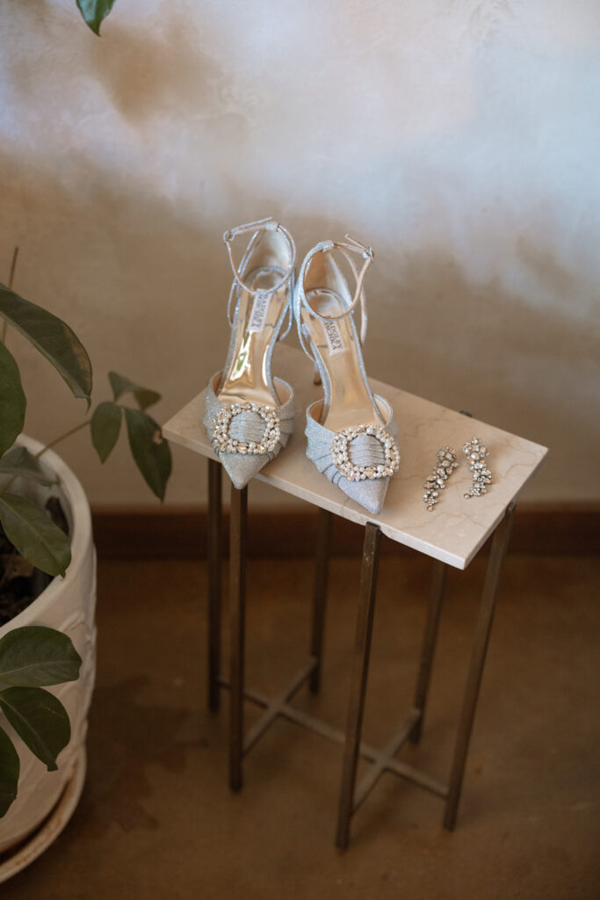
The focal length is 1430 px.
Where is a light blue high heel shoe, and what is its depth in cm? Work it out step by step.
Position in the image: (343, 375)
Endpoints: (321, 243), (365, 508)
Apparent size = √((365 − 321)² + (508 − 243)²) = 269 px
Physical size ≈ 21.5 cm
Depth = focal length × physical size / apparent size = 1430 × 21.5 / 269 = 114.3 cm
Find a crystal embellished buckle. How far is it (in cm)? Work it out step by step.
Position in the image: (365, 470)
Endpoints: (331, 449), (400, 458)
Apparent size = √((400 − 331)² + (458 − 449)²) = 70 px
Physical size ≈ 5.2 cm
Depth = focal length × physical size / apparent size = 1430 × 5.2 / 70 = 106.2 cm
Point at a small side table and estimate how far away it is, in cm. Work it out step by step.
Position in the image: (393, 521)
Endpoints: (336, 841), (397, 388)
Apparent size = √((397 − 336)² + (841 − 388)²) = 457 px
Physical size ≈ 36.8 cm
Depth = focal length × physical size / apparent size = 1430 × 36.8 / 457 = 115.2 cm
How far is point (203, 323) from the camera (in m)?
1.41
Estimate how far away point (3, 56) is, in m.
1.23
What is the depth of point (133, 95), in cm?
126.5
